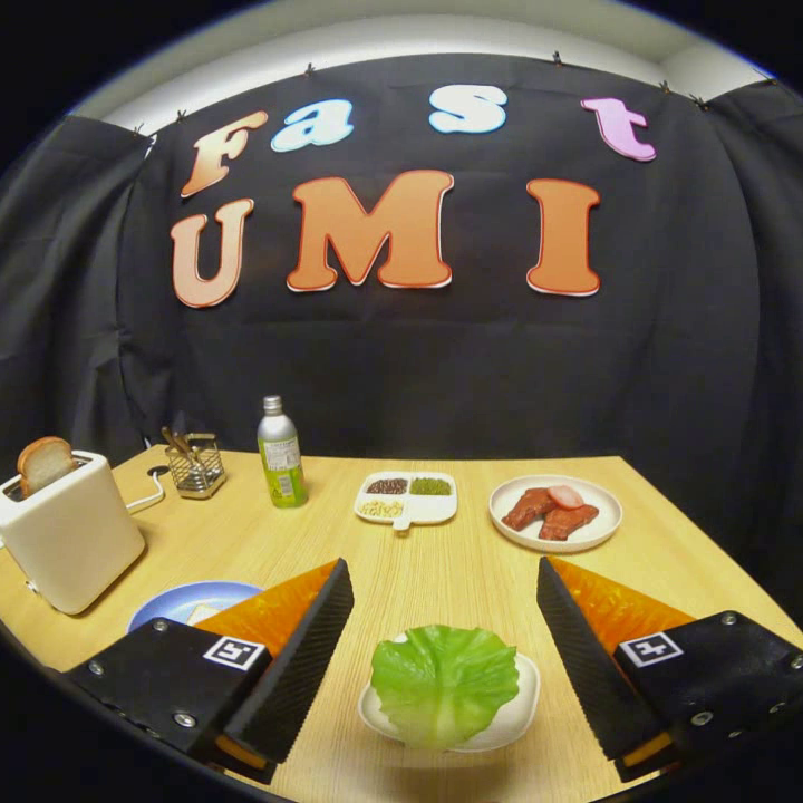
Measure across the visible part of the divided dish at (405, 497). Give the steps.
True span ≈ 16.0 cm
Opposite edges: (355, 500), (457, 502)
Span in pixels = √((457 − 355)² + (502 − 500)²) = 102 px
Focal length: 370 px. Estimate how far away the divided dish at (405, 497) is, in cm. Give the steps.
Depth = focal length × true span / span in pixels = 370 × 16.0 / 102 = 58.0 cm
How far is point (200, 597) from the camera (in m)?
0.28
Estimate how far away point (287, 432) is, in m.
0.51
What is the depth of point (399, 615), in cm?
32.8
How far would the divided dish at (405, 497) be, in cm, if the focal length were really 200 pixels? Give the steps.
Depth = focal length × true span / span in pixels = 200 × 16.0 / 102 = 31.4 cm
